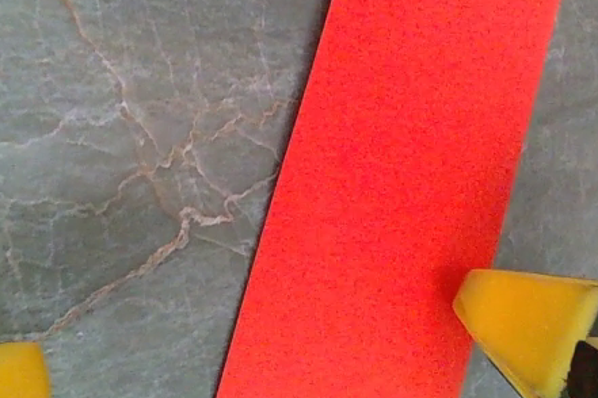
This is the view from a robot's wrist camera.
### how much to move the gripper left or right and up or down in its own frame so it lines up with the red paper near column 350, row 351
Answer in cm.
Go 1.4 cm right and 5.0 cm down.

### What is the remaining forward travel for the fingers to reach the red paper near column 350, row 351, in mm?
Roughly 54 mm.

